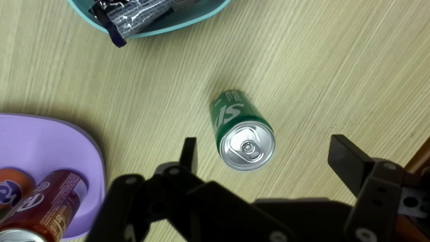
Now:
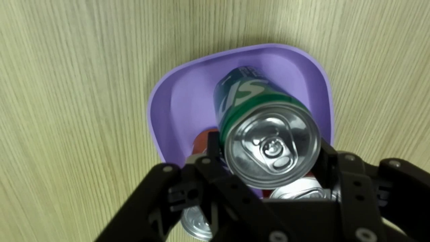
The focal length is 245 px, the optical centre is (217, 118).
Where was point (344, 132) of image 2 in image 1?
hidden
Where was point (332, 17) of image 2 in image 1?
[121, 116]
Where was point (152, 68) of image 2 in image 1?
out of view
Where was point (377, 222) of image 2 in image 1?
on the gripper
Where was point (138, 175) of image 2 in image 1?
out of view
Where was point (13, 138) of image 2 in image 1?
out of view
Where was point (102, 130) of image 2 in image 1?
out of view
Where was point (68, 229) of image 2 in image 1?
out of view
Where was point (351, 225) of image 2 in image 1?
on the gripper
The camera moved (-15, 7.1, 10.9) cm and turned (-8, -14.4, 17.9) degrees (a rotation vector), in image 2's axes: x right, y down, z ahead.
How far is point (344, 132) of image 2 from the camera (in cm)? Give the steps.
Same point in image 1: hidden, so can't triangulate
Estimated depth ≈ 28.8 cm
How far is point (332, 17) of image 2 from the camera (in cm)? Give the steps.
Same point in image 1: (121, 116)
Lens distortion: small
Corrected for the turn = (121, 116) rotated by (8, 14.4, -17.9) degrees = (184, 102)
Parallax in x = 184 - 332 = -148 px
Pixels from centre = 184 - 217 = -33 px
Depth = (focal length × move right - pixels from centre × move ahead) / parallax = (245 × (-15) - (-33) × 10.9) / (-148) = (-3675 - (-359.7)) / (-148) = -3315.3 / (-148) = 22.4 cm
